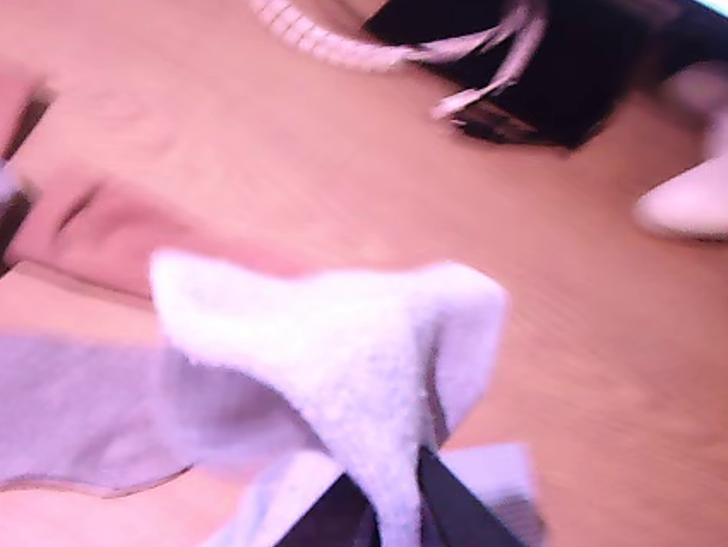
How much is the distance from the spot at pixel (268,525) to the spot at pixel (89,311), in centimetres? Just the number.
15.9
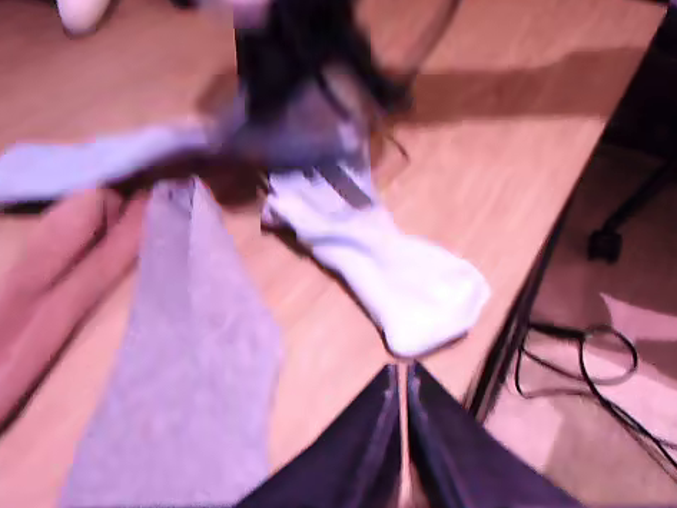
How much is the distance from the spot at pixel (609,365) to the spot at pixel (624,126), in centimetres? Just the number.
76.0
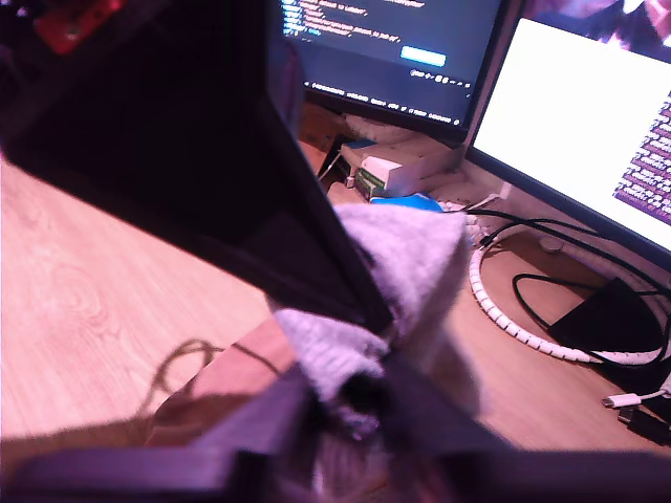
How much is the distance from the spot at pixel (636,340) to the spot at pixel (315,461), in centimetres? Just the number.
47.6
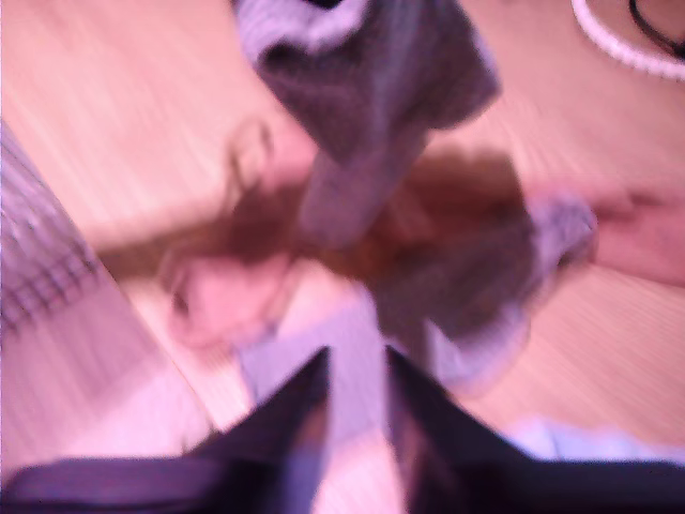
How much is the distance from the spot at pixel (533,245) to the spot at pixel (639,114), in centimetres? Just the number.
16.4
